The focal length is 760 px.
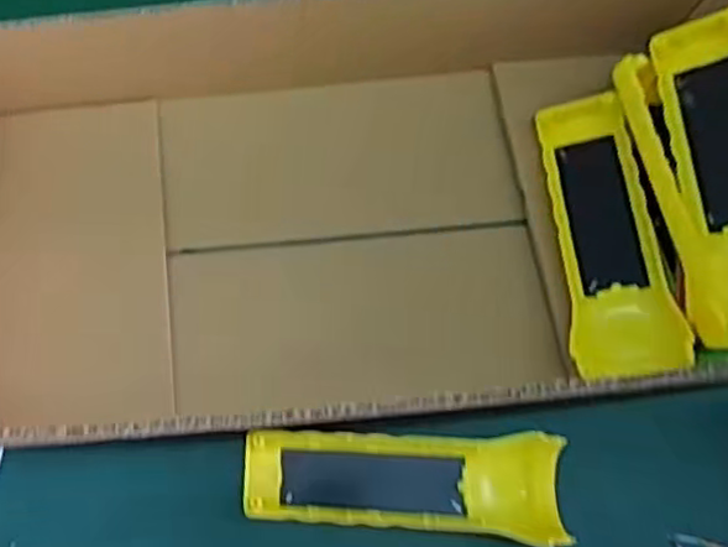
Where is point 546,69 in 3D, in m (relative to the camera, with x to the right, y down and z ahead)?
(0.097, -0.115, 0.474)

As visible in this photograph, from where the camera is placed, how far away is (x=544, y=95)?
47.3cm

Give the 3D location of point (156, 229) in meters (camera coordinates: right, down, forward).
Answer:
(-0.121, -0.025, 0.427)

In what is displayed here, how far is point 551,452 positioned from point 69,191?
29.7 cm

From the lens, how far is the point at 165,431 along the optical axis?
1.023 feet

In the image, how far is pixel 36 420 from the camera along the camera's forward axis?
401 mm

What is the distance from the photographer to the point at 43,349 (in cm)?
40.4

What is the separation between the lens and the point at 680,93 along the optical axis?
0.450 m

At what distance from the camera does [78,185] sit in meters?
0.431

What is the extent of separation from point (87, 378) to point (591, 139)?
1.025 ft

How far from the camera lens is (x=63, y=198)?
42.6 cm

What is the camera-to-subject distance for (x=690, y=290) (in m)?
0.412

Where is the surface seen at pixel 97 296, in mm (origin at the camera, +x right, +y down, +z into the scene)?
(-153, 13, 415)

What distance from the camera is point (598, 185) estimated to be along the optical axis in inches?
18.17
